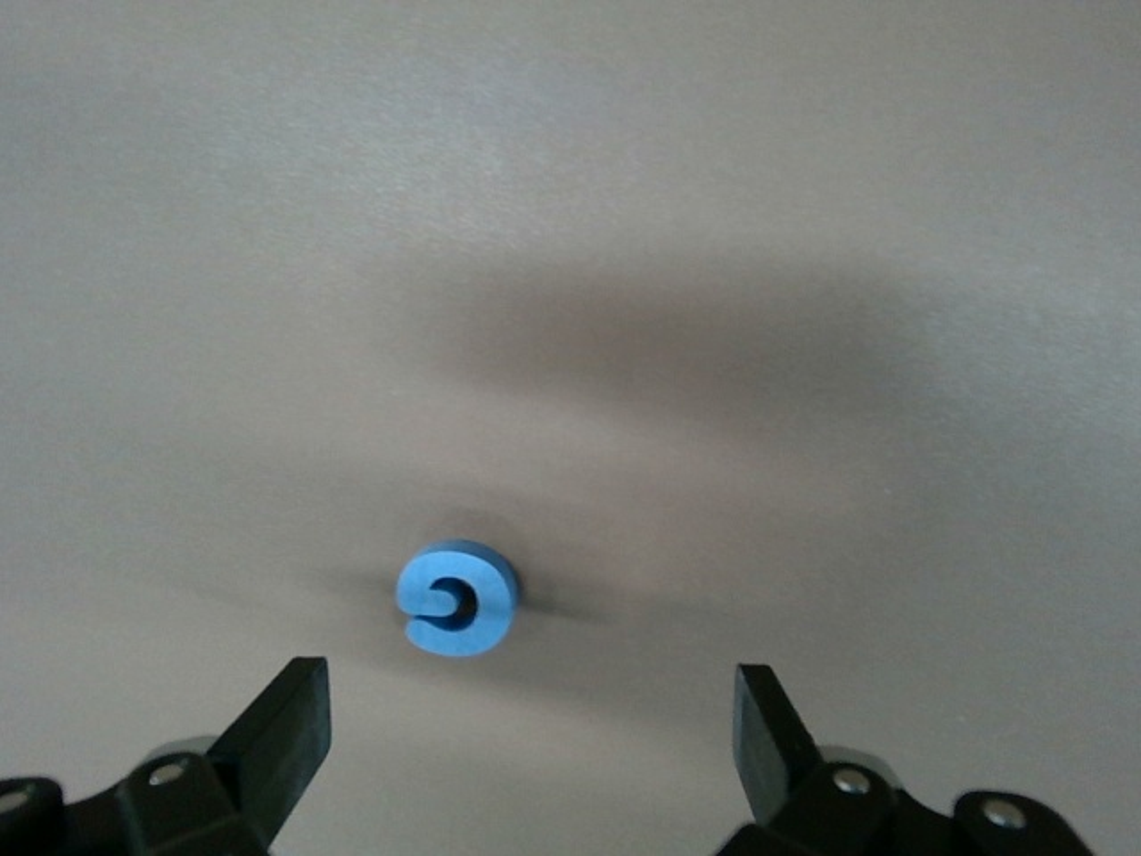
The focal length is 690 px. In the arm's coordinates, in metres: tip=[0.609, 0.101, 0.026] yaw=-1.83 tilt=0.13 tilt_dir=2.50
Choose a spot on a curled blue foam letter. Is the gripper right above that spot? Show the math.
Curled blue foam letter: pixel (457, 589)
Where the gripper would land: (545, 630)
Gap right in the image ~ -0.024 m
Gap up in the image ~ 0.014 m
Image right, in the arm's axes = (cos(yaw), sin(yaw)) = (cos(-1.83), sin(-1.83)) = (-0.256, -0.967)
Image up, in the arm's axes = (-sin(yaw), cos(yaw)) = (0.967, -0.256)
Move = gap right * image right + gap up * image up = -0.024 * (-0.256, -0.967) + 0.014 * (0.967, -0.256) = (0.020, 0.020) m
Goal = tip + move = (0.609, 0.101) + (0.020, 0.020) = (0.629, 0.121) m
Length of the move = sqrt(0.020**2 + 0.020**2) = 0.028 m
Lined up (within 0.02 m)? 0.028 >= 0.02, so no
